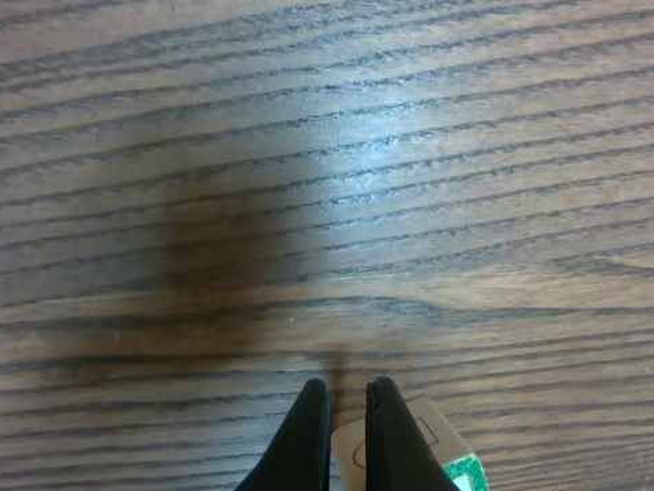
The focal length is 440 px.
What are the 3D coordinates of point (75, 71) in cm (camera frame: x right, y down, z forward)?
(-5.9, -4.1, 10.5)

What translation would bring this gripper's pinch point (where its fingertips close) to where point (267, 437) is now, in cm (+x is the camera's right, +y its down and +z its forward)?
(-1.8, 1.7, 2.4)

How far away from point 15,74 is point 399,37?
0.09m

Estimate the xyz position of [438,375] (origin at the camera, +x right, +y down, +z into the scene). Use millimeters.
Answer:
(31, 37, 123)

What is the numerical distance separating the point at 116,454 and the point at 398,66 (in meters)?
0.12

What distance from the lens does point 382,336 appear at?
12.0 centimetres

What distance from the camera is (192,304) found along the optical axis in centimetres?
11.3

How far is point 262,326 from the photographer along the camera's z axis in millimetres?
116

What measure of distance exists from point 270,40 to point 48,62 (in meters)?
0.05

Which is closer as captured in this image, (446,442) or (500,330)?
(446,442)

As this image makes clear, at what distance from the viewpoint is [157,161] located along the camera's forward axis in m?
0.11

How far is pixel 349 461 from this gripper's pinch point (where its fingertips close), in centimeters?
2.5

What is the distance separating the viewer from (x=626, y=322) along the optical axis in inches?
5.08

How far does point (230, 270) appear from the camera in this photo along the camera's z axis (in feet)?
0.37

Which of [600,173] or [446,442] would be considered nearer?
[446,442]

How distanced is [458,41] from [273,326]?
89 mm

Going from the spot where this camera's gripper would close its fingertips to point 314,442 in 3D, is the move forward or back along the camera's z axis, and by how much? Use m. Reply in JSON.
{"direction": "back", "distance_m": 0.027}

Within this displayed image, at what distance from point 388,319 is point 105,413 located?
0.251 ft

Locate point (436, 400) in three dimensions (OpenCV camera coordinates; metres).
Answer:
(0.031, 0.044, 0.124)

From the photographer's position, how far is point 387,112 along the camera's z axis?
115mm

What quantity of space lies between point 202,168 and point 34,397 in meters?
0.07

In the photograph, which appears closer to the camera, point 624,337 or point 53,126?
point 53,126

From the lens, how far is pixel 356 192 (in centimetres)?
11.6

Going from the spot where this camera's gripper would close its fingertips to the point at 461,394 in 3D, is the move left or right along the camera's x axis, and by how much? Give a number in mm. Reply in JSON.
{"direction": "right", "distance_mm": 36}

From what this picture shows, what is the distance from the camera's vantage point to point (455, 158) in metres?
0.12
